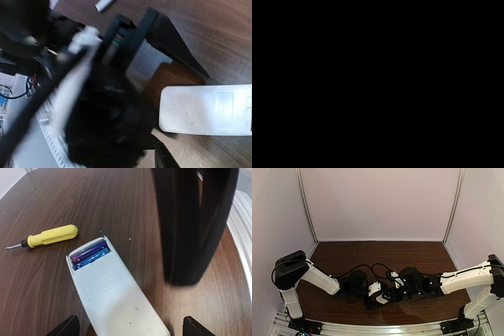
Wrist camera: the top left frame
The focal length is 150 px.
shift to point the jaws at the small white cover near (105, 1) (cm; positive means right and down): [-6.6, -10.3]
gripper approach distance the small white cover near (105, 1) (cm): 26.8
